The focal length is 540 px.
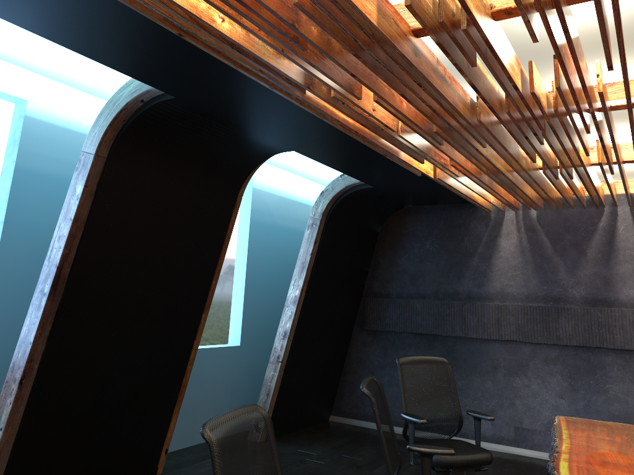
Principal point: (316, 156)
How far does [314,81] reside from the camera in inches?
132

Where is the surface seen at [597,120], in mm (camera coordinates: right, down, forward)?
(1865, -235, 3614)

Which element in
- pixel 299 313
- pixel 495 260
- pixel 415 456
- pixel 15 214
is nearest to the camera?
pixel 415 456

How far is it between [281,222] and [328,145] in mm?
3411

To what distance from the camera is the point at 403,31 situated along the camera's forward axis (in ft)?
9.18

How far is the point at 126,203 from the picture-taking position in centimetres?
433

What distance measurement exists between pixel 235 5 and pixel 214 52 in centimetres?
53

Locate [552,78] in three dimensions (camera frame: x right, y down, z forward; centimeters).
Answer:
(198, -65, 456)

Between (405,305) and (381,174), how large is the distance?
103 inches

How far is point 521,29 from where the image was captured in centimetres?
378

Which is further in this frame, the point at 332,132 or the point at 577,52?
the point at 332,132

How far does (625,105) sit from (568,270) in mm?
3513

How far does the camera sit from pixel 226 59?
2965mm

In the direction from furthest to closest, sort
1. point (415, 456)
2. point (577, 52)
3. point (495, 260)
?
point (495, 260) > point (415, 456) > point (577, 52)

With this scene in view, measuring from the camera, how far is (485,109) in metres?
3.83

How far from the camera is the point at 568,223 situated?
6804 millimetres

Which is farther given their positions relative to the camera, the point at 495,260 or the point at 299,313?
the point at 495,260

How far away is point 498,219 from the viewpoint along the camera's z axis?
7.26m

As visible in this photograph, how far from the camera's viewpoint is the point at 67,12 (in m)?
2.77

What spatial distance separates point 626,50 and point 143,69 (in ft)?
11.3

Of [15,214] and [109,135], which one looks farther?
[15,214]

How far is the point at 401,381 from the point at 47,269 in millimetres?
2996

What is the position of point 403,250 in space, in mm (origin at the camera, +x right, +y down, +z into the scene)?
(1257, 1369, 7845)
